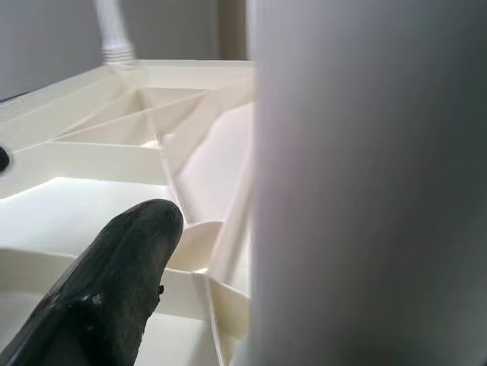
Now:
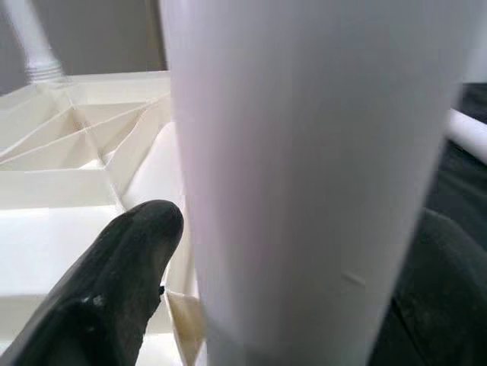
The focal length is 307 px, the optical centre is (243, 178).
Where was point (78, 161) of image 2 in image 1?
[139, 139]
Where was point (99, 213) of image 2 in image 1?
[150, 191]
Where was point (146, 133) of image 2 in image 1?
[204, 119]
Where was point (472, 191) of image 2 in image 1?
out of view
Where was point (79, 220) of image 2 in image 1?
[132, 195]
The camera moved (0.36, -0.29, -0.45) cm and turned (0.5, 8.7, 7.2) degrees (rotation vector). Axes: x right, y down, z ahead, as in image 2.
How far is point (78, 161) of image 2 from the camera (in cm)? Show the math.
In image 1: (139, 139)
Lens distortion: small
With the camera's turn undone = (139, 139) rotated by (-0.5, -8.7, -7.2) degrees = (80, 156)
Shift in y = 156 - 161 = -5 px, too small to triangulate
Estimated depth ≈ 25.9 cm
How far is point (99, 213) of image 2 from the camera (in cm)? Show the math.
In image 1: (150, 191)
Lens distortion: small
With the camera's turn undone = (150, 191) rotated by (-0.5, -8.7, -7.2) degrees = (99, 210)
Shift in y = 210 - 213 = -3 px, too small to triangulate
Estimated depth ≈ 20.4 cm
